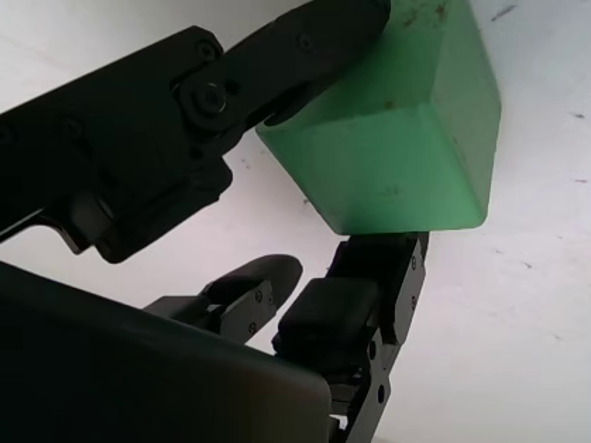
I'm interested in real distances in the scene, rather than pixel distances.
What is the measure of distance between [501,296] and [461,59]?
17.4 cm

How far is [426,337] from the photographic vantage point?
35.6 centimetres

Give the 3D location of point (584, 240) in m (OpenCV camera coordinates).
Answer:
(0.116, 0.008, 0.224)

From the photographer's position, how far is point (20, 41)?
0.221 m

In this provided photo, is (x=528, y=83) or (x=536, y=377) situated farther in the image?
(x=536, y=377)

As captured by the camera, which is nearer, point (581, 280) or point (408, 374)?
point (581, 280)

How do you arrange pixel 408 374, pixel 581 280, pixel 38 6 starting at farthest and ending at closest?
pixel 408 374 > pixel 581 280 > pixel 38 6

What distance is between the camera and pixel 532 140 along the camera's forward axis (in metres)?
0.187

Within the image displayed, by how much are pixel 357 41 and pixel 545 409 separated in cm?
38.0

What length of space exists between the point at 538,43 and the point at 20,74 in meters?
0.205

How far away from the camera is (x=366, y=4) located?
12.6 centimetres

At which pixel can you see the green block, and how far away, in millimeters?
[397,133], 130 millimeters

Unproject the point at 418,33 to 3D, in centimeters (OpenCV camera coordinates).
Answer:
(3.0, -4.6, 13.6)

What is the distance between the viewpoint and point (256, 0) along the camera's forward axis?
0.566ft

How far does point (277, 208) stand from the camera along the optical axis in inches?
10.82

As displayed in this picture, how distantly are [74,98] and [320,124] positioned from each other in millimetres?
68

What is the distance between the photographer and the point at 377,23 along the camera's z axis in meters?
0.133

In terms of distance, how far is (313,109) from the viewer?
13.9 centimetres
